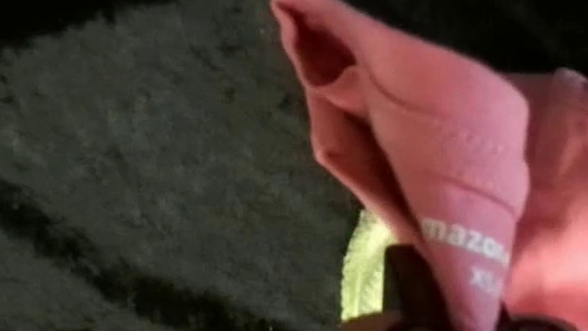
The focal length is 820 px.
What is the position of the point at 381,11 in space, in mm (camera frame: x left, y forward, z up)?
(-22, 206, 38)

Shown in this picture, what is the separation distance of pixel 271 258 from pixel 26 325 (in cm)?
10.2

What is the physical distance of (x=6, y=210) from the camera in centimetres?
26.6

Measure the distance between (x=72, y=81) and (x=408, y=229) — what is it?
119 millimetres

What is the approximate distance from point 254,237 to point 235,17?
0.075m

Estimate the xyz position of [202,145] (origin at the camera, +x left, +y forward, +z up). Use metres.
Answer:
(0.027, 0.240, 0.006)

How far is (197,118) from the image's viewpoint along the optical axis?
0.235m

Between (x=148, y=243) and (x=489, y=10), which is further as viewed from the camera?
(x=148, y=243)

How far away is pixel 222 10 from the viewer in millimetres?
215

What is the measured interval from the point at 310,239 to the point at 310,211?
0.43 inches

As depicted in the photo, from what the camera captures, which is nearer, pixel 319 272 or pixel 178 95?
pixel 178 95

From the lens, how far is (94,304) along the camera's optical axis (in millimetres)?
285

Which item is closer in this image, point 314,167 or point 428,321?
point 428,321

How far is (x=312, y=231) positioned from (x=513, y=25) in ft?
0.292

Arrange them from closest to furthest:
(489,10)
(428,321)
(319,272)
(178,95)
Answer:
(428,321) → (489,10) → (178,95) → (319,272)

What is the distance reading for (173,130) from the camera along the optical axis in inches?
9.40

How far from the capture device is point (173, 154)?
24.3cm

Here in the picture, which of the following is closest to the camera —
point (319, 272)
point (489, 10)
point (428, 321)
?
point (428, 321)

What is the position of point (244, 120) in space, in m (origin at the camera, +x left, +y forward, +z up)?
(0.014, 0.233, 0.013)

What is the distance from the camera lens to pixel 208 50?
0.222m

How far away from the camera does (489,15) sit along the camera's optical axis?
0.664ft

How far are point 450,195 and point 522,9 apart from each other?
0.252 ft

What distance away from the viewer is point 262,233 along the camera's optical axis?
256 mm
